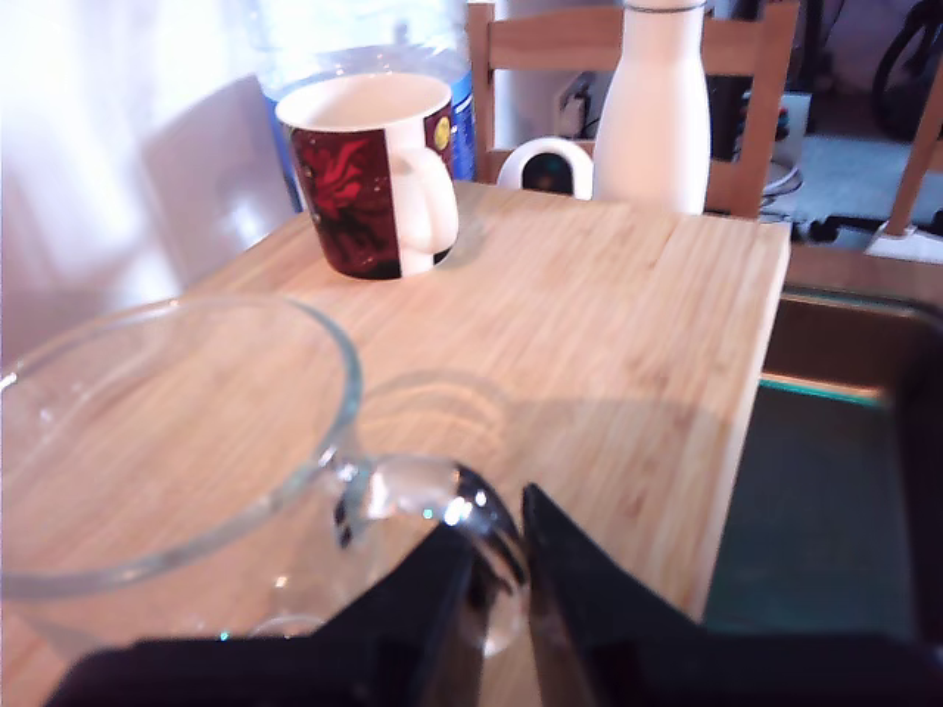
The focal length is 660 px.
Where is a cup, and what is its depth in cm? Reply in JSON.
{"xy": [372, 133], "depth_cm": 27.6}
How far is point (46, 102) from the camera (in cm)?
35.9
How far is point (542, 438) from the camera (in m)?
0.24
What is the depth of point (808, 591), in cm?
34.1
